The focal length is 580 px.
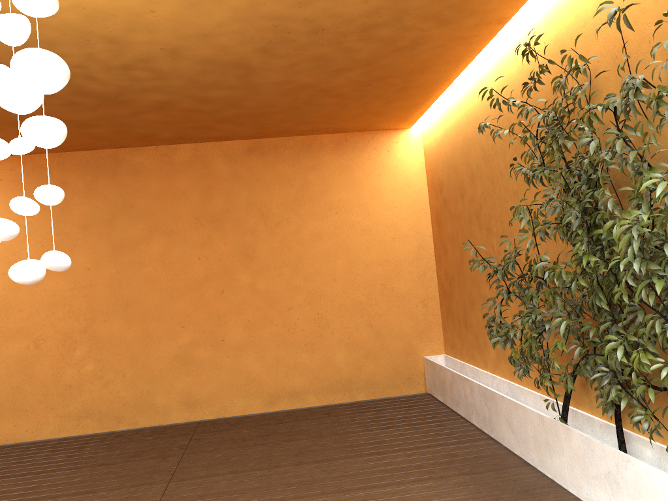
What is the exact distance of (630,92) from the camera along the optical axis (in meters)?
2.37

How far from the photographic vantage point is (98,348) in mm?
6134

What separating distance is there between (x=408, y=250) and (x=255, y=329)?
75.4 inches

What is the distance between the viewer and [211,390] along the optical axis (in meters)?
6.24

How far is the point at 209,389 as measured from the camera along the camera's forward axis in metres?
6.23

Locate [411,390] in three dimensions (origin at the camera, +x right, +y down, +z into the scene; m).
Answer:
(0.87, 1.57, 6.48)

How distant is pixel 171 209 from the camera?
6293 millimetres

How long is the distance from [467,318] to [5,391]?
15.7 ft

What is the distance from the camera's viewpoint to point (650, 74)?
2.75 m

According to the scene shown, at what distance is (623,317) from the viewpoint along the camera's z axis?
2.52 m

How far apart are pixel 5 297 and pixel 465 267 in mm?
4745

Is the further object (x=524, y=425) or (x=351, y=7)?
(x=524, y=425)

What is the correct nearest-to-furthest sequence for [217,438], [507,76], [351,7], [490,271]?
[351,7], [507,76], [490,271], [217,438]

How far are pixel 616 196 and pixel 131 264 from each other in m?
4.84

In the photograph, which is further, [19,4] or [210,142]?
[210,142]

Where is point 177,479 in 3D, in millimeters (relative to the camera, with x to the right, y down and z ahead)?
(-1163, 1702, 4305)

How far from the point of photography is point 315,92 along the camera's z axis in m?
5.03

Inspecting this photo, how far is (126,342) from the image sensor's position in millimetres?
6168

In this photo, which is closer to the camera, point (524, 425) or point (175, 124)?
point (524, 425)

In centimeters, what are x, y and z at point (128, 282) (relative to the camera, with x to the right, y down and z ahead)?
(-220, 35, 620)

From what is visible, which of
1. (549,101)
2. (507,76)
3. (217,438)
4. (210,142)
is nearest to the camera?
(549,101)

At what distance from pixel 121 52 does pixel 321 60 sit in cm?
140

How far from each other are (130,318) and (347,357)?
2.39 meters
